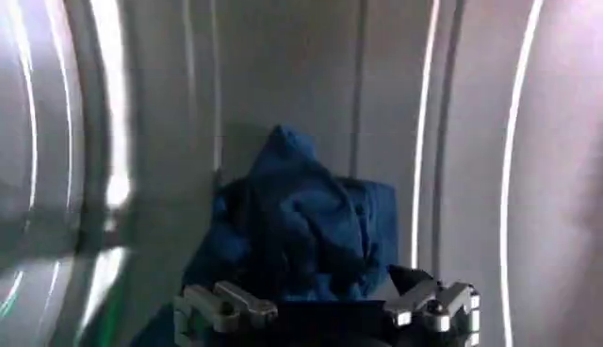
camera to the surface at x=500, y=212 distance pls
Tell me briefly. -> It's 191 millimetres away.
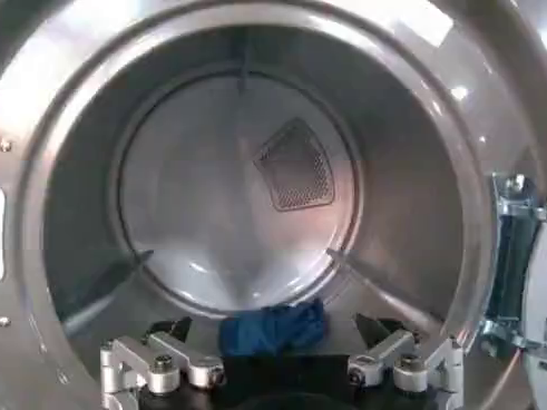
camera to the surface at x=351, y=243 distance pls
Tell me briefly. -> It's 138 millimetres away.
